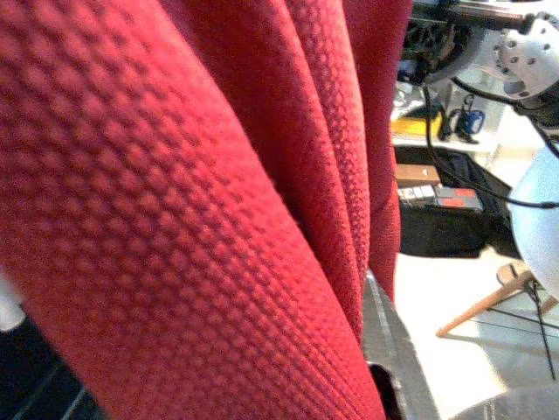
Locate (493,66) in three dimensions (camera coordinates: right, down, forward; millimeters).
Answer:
(178, -119, 293)

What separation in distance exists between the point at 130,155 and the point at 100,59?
1.4 cm

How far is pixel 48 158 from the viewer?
2.09 inches

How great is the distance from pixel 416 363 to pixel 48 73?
79 millimetres

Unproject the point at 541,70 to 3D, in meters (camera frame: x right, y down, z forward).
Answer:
(0.212, -0.112, 0.286)

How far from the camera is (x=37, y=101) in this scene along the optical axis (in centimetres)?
5.2

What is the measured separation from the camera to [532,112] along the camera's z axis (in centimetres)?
31.8

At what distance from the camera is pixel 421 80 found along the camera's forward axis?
23.7cm

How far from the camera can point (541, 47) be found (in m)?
0.277

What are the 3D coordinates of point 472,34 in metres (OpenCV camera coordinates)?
(0.115, -0.105, 0.212)

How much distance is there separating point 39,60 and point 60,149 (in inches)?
0.50

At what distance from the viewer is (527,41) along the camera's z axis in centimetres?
27.4

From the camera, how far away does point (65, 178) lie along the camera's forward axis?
54 mm

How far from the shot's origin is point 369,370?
65 millimetres

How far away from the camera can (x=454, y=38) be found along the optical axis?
0.697ft
